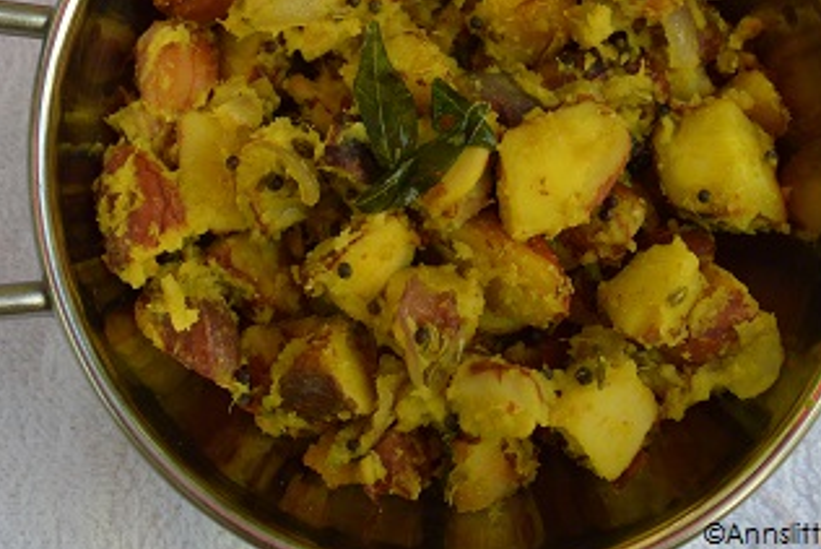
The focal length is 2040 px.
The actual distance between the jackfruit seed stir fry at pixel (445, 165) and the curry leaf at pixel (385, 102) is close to seventeen millimetres.
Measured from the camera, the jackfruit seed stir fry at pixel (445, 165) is three hundred eighty-seven millimetres away.
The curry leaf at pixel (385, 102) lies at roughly three hundred ninety millimetres from the camera.
